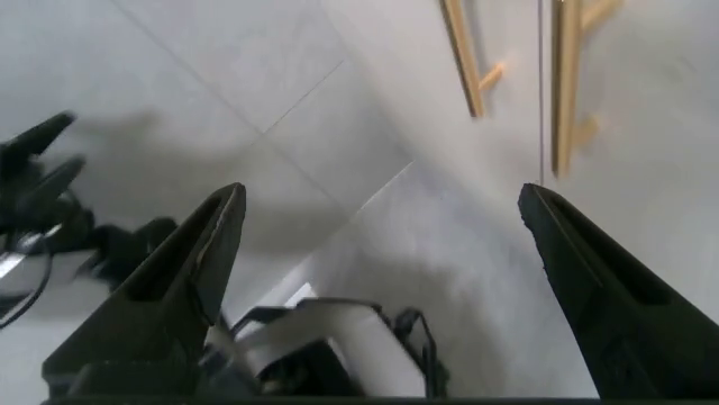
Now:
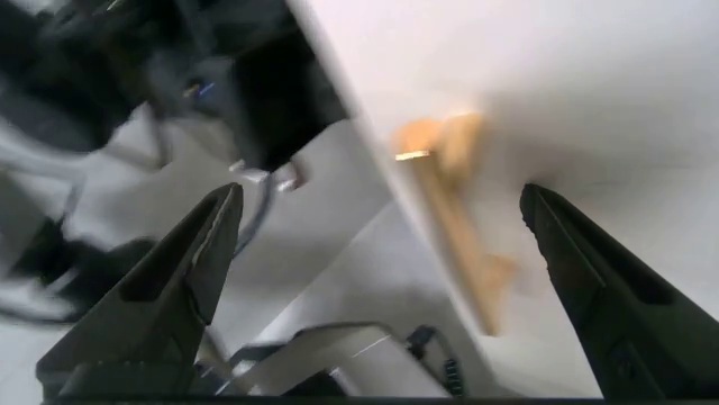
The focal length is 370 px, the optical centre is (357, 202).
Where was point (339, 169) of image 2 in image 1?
[356, 138]
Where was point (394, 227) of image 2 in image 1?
[407, 192]
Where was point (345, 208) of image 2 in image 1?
[361, 173]
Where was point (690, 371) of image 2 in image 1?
on the gripper
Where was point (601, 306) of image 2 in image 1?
on the gripper
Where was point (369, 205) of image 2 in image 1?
[383, 170]
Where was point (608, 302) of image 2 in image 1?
on the gripper
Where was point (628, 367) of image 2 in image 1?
on the gripper
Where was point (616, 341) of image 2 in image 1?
on the gripper
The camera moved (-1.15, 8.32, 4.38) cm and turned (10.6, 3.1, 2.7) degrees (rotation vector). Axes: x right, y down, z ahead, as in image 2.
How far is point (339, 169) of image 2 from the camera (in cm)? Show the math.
Same point in image 1: (356, 138)
Lens distortion: small
Corrected for the turn = (356, 138) rotated by (-10.6, -3.1, -2.7) degrees = (335, 208)
Shift in y = 208 - 169 = 39 px
Pixels from centre = 208 - 202 = 6 px
Depth = (focal length · move down - pixels from centre · move ahead) / shift = (370 · 8.32 - 6 · 4.38) / 39 = (3078.4 - 26.28) / 39 = 3052.12 / 39 = 78.3 cm
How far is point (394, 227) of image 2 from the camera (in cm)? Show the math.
Same point in image 1: (407, 192)
Lens distortion: small
Corrected for the turn = (407, 192) rotated by (-10.6, -3.1, -2.7) degrees = (388, 259)
Shift in y = 259 - 227 = 32 px
Pixels from centre = 259 - 202 = 57 px
Depth = (focal length · move down - pixels from centre · move ahead) / shift = (370 · 8.32 - 57 · 4.38) / 32 = (3078.4 - 249.66) / 32 = 2828.74 / 32 = 88.4 cm
